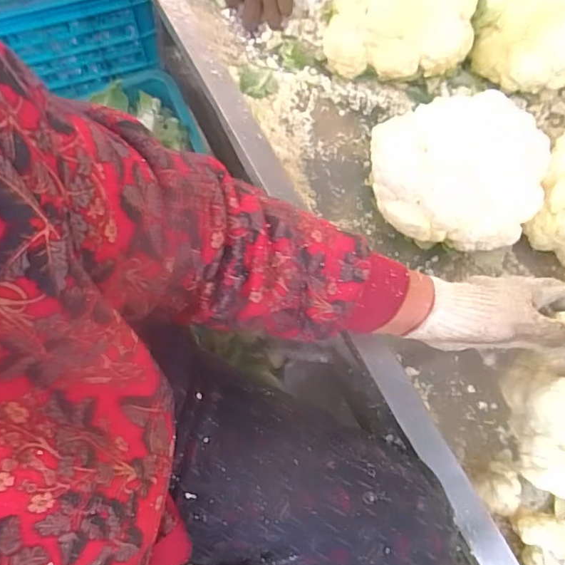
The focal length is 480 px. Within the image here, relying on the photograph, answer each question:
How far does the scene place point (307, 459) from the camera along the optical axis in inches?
15.59

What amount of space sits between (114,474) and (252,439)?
0.194 meters

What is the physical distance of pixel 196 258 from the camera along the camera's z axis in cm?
32.4

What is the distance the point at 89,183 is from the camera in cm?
21.0

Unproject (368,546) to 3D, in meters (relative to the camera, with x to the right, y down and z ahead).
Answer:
(0.067, 0.210, 0.370)

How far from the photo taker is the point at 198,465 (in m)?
0.395

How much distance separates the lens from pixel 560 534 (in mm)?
443

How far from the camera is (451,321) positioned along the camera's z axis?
1.379 feet

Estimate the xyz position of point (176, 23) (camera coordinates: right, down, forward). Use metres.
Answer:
(-0.134, -0.316, 0.620)

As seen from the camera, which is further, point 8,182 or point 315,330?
point 315,330

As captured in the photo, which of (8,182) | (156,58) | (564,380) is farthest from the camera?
(156,58)

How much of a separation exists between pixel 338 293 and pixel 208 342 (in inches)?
18.13

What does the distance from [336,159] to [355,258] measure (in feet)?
0.927

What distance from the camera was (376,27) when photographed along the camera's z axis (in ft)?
1.995

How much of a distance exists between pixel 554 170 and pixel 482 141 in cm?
12.5

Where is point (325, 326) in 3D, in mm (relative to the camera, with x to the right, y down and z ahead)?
(34, 38, 399)

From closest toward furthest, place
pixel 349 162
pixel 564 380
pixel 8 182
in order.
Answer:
pixel 8 182 → pixel 564 380 → pixel 349 162

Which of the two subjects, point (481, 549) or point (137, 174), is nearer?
point (137, 174)

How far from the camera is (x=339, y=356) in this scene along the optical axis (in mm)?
689

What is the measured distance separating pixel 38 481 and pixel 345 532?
26.9 cm

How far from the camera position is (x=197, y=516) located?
39.5 centimetres

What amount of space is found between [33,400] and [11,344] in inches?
1.34

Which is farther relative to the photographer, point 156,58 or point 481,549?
point 156,58
